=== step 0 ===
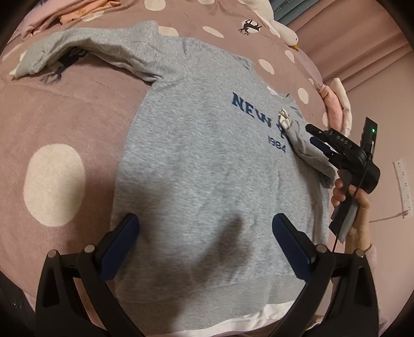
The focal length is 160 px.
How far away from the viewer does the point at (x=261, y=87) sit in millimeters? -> Around 308 mm.
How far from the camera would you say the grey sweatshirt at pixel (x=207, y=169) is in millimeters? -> Around 160 mm.
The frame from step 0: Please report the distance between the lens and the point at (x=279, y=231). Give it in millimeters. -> Around 93 mm.
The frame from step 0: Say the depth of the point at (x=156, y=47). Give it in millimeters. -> Around 173 mm.
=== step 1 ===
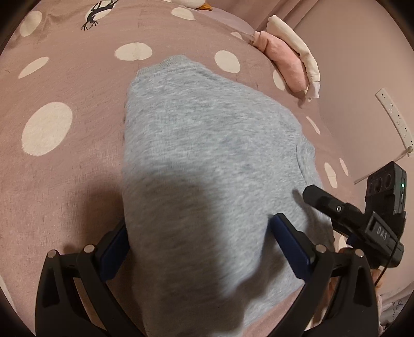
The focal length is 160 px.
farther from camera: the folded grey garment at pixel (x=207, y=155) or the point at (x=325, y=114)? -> The point at (x=325, y=114).
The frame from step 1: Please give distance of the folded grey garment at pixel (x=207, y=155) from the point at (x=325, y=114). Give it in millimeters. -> Around 1098 mm.
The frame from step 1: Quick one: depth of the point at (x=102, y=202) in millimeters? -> Around 94 mm.
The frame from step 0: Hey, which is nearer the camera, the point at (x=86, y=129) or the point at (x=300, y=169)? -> The point at (x=86, y=129).
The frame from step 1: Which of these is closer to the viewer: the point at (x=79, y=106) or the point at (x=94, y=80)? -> The point at (x=79, y=106).
